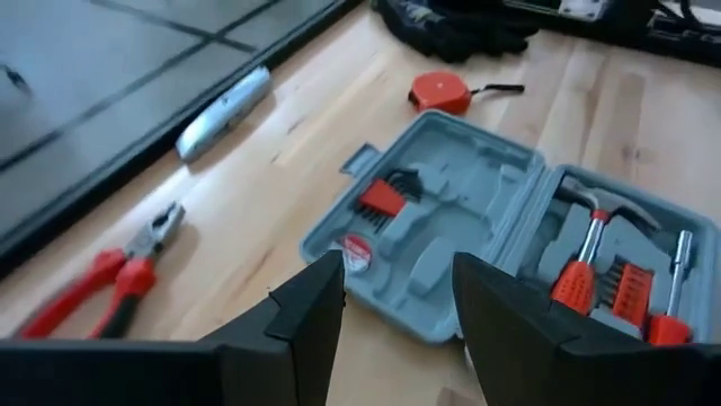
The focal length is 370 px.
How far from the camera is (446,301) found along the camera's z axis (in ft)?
0.831

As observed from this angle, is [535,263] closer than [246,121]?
Yes

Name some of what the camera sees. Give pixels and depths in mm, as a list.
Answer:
- red tape measure (443,91): 390 mm

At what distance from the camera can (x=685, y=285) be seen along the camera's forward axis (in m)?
0.257

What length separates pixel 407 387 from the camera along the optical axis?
0.227 m

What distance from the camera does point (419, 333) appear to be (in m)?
0.230

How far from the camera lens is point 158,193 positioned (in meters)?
0.329

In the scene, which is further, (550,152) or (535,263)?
(550,152)

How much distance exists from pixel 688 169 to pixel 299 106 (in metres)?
0.396

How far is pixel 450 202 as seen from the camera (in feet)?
1.014

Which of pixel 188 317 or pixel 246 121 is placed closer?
pixel 188 317

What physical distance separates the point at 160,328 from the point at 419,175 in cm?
23.2

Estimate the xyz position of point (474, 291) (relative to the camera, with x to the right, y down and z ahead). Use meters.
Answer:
(0.027, 0.021, 0.088)

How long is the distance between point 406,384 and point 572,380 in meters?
0.195

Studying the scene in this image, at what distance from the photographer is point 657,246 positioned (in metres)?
0.280

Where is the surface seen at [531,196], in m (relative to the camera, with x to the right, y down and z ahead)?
(0.136, -0.007, 0.294)

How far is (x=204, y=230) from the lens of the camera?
11.98 inches

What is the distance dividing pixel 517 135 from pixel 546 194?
107mm
